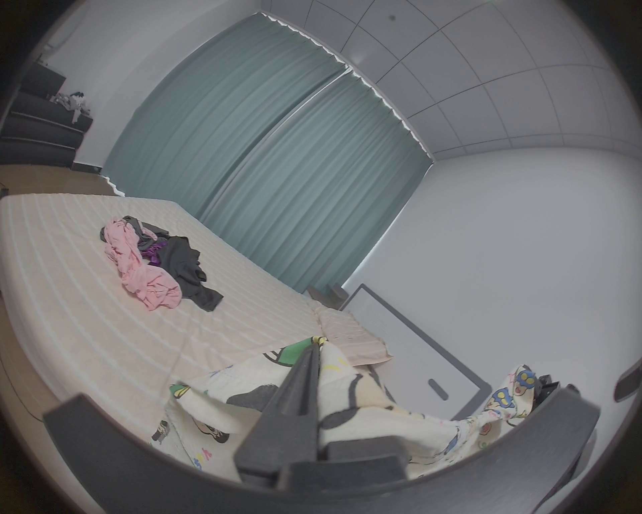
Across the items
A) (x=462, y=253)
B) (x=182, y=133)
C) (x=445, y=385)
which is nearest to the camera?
(x=445, y=385)

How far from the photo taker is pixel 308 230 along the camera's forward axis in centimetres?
185.4

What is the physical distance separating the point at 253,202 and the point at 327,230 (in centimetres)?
84.3

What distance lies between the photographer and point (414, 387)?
2.493 ft

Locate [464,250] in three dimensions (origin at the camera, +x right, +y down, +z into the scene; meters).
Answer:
(1.071, -0.049, 1.051)

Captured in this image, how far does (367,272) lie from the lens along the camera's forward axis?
189.8 centimetres

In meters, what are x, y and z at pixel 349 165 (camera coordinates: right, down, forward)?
(0.327, -1.025, 1.784)

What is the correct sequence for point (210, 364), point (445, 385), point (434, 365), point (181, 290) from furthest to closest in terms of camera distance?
point (434, 365)
point (445, 385)
point (181, 290)
point (210, 364)

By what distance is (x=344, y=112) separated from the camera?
160.1 cm

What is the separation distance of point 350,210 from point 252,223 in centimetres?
107.6

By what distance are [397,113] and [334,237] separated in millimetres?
1878

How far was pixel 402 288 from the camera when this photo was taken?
135.4 cm

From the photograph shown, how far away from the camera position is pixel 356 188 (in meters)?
1.868

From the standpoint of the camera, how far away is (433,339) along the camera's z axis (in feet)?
2.882

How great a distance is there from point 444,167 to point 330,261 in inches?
77.25

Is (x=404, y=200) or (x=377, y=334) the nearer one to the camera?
(x=377, y=334)

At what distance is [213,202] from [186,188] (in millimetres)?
357

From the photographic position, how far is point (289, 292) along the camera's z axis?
4.857 ft

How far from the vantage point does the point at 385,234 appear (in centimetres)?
206.8

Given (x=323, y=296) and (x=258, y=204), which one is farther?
(x=323, y=296)

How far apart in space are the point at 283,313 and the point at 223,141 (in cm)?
171.3

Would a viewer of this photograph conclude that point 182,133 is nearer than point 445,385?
No

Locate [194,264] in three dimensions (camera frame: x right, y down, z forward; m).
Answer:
(-0.522, 0.028, 0.619)
